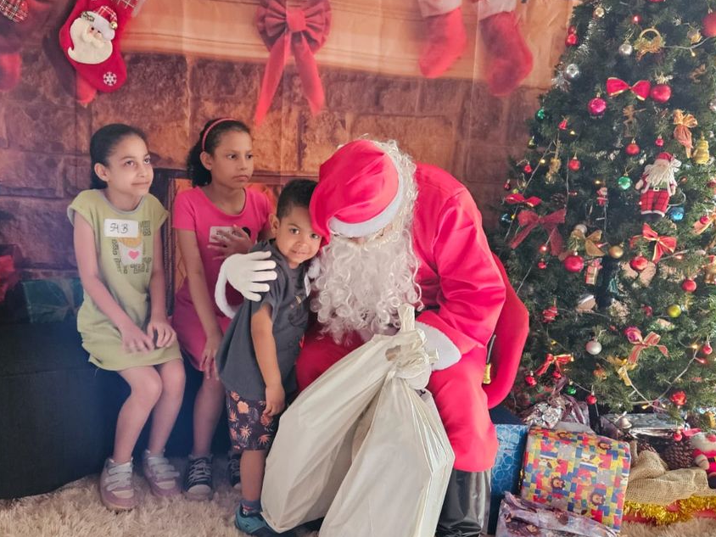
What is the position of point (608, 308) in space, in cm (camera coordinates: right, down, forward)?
(91, 15, 238)

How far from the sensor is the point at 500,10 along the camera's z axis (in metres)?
2.77

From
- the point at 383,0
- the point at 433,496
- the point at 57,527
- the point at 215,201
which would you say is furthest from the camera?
the point at 383,0

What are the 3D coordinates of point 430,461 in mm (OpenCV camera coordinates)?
(172, 464, 1523)

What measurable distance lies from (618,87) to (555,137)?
0.28 meters

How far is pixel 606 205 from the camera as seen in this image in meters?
2.35

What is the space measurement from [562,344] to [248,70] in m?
1.62

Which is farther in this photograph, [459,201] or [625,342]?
[625,342]

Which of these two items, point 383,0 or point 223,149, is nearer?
point 223,149

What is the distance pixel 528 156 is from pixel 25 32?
202cm

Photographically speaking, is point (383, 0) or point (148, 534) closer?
point (148, 534)

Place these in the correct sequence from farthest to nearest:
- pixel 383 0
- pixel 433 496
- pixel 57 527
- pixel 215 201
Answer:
1. pixel 383 0
2. pixel 215 201
3. pixel 57 527
4. pixel 433 496

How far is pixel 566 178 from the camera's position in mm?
2406

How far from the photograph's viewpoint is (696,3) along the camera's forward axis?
2.19m

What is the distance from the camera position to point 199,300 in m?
2.09

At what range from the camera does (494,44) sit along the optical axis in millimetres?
2799

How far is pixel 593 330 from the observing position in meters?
2.34

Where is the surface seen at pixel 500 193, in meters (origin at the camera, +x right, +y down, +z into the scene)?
(0.64, -0.34, 2.94)

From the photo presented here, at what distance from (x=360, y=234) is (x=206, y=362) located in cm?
74

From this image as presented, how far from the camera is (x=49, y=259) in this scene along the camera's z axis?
8.17 ft

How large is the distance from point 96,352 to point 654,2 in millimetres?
2203

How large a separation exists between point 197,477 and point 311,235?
970 millimetres

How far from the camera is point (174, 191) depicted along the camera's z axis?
255 cm
